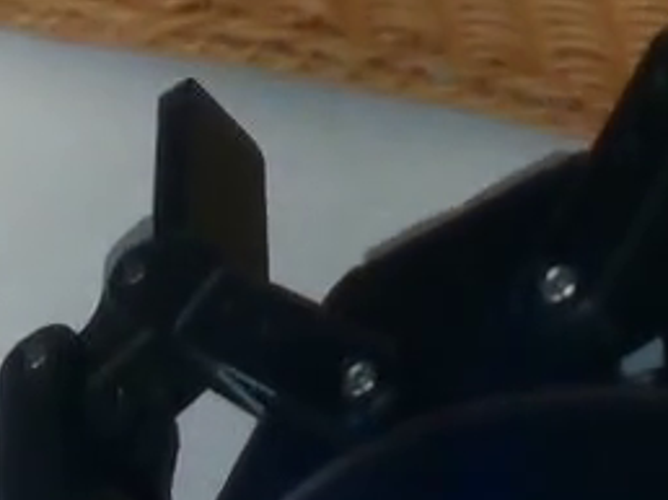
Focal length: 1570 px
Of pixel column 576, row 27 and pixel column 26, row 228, pixel column 576, row 27 is higher.
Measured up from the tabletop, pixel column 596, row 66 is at 4.2 centimetres.
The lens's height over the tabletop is 43.3 centimetres.
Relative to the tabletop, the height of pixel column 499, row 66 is 4.9 centimetres.
